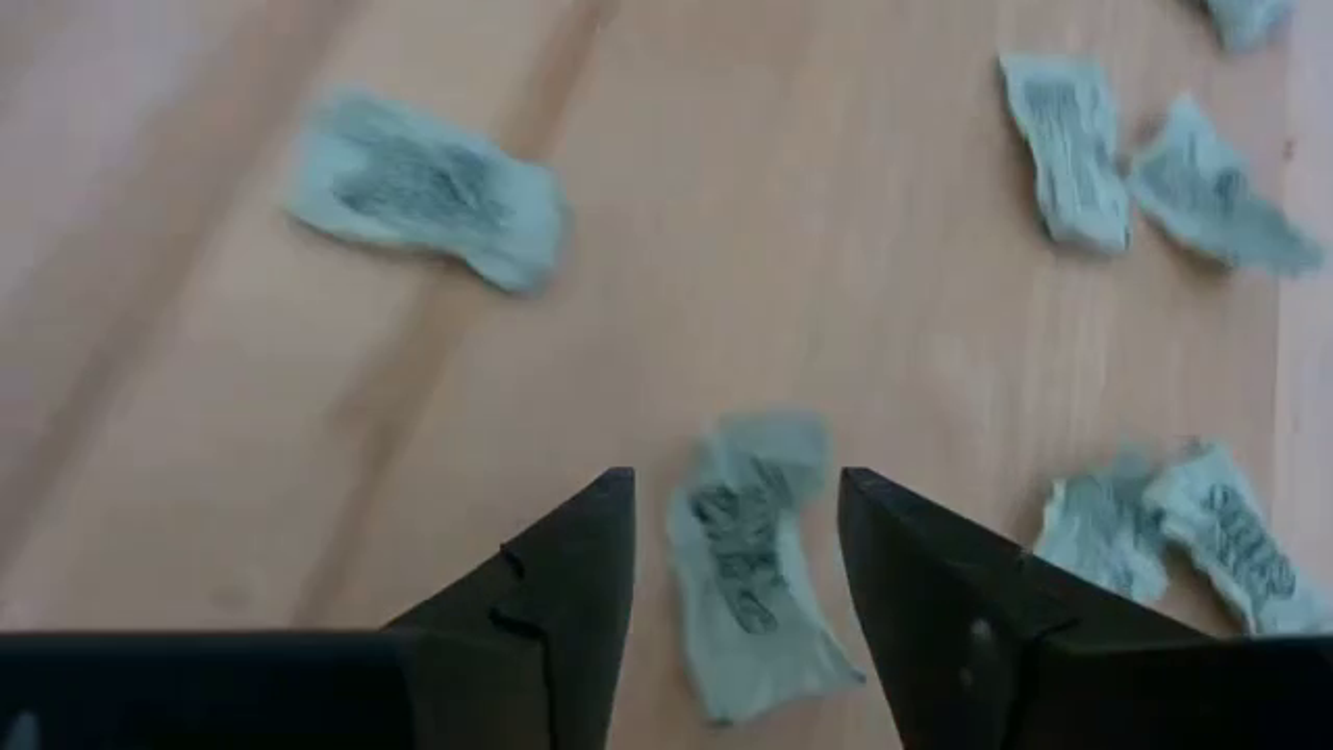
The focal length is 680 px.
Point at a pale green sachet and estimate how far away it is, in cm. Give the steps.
Pixel: (765, 657)
Edge pixels: (735, 418), (780, 702)
Size in pixels = sqrt((780 - 735)**2 + (702 - 418)**2) = 288 px
Actual size ~ 5.2 cm
Distance = focal length * actual size / size in pixels = 680 * 5.2 / 288 = 12.3 cm
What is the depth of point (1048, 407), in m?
0.151
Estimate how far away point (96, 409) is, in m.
0.113
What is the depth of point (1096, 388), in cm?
15.5
